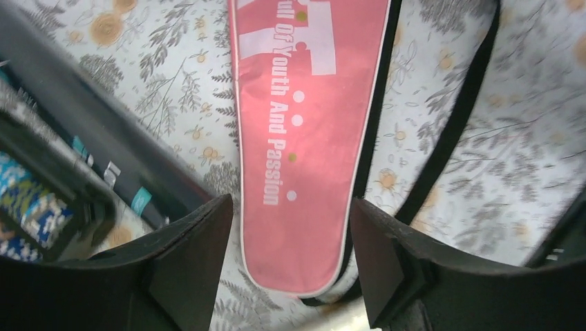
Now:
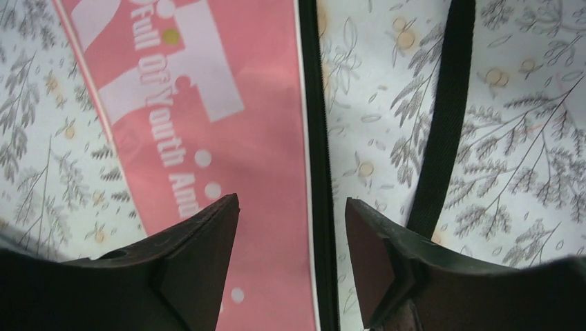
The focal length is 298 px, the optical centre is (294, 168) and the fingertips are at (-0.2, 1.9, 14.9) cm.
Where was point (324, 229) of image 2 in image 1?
[365, 165]
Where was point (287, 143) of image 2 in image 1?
[357, 102]
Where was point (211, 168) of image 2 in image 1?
[301, 104]
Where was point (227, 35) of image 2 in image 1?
[337, 26]
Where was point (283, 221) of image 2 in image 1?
[339, 152]
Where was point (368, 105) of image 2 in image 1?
[412, 96]
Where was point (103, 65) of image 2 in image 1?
[249, 20]
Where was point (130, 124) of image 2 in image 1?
[258, 61]
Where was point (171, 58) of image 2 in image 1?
[297, 29]
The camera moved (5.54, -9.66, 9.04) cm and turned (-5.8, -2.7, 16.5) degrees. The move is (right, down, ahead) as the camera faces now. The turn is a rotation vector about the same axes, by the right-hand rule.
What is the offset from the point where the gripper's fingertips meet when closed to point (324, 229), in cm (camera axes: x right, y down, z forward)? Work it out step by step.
In image 1: (365, 165)
Lens distortion: small
With the camera's turn undone = (365, 165) rotated by (5.8, 2.7, -16.5) degrees = (372, 112)
Parallax in y = 112 - 229 = -117 px
Pixels from centre = 112 - 168 = -56 px
Depth = (focal length * move down - pixels from centre * move ahead) / parallax = (298 * (-9.66) - (-56) * 9.04) / (-117) = (-2878.68 - (-506.24)) / (-117) = -2372.44 / (-117) = 20.3 cm
Right of the camera = (x - centre x) * depth / focal length = (324 - 294) * 20.3 / 298 = 2.0 cm
Down from the camera = (y - centre y) * depth / focal length = (229 - 168) * 20.3 / 298 = 4.2 cm
From the fingertips = (right, down, depth) - fingertips = (2.0, 4.2, 20.3) - (-0.2, 1.9, 14.9) = (2.2, 2.3, 5.4) cm
Is that point where the fingertips would close? no
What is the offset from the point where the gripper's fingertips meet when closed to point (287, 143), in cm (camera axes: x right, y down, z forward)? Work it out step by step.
In image 1: (357, 102)
Lens distortion: small
With the camera's turn undone = (357, 102) rotated by (5.8, 2.7, -16.5) degrees = (347, 51)
Parallax in y = 51 - 143 = -92 px
Pixels from centre = 51 - 168 = -117 px
Depth = (focal length * move down - pixels from centre * move ahead) / parallax = (298 * (-9.66) - (-117) * 9.04) / (-92) = (-2878.68 - (-1057.68)) / (-92) = -1821 / (-92) = 19.8 cm
Right of the camera = (x - centre x) * depth / focal length = (287 - 294) * 19.8 / 298 = -0.5 cm
Down from the camera = (y - centre y) * depth / focal length = (143 - 168) * 19.8 / 298 = -1.7 cm
From the fingertips = (right, down, depth) - fingertips = (-0.5, -1.7, 19.8) - (-0.2, 1.9, 14.9) = (-0.3, -3.6, 4.9) cm
Is that point where the fingertips would close? no
